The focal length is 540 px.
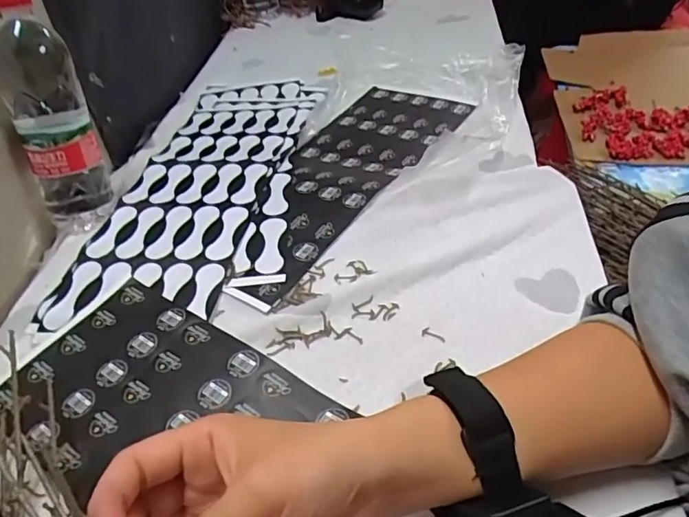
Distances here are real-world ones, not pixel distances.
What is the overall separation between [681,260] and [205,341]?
31.2 centimetres

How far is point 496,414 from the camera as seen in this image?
0.269 m

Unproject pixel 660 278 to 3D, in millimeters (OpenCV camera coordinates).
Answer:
(164, 11, 280)

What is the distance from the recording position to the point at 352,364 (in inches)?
15.27

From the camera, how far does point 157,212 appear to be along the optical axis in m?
0.531

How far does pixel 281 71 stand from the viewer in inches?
36.24

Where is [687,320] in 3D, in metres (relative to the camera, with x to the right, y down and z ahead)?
(0.173, 0.031, 0.271)

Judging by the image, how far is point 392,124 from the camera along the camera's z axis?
2.133ft

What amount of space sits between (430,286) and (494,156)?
8.53 inches

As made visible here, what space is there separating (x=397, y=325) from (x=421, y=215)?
0.130 m

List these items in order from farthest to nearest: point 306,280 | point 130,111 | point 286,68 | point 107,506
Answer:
point 286,68
point 130,111
point 306,280
point 107,506

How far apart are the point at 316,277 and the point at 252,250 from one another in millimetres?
70

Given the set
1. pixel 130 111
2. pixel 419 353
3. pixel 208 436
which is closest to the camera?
pixel 208 436

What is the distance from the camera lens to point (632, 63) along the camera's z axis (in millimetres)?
1109

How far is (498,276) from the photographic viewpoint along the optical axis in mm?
439

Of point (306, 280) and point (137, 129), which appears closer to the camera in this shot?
point (306, 280)

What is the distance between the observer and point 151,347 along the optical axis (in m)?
0.407

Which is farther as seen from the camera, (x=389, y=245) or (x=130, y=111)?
(x=130, y=111)

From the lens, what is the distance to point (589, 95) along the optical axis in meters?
1.040

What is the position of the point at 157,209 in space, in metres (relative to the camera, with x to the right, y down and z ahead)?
(-0.185, -0.049, 0.533)

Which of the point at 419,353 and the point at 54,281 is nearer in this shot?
the point at 419,353

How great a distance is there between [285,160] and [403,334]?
278mm

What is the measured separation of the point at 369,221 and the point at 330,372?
16.5 centimetres
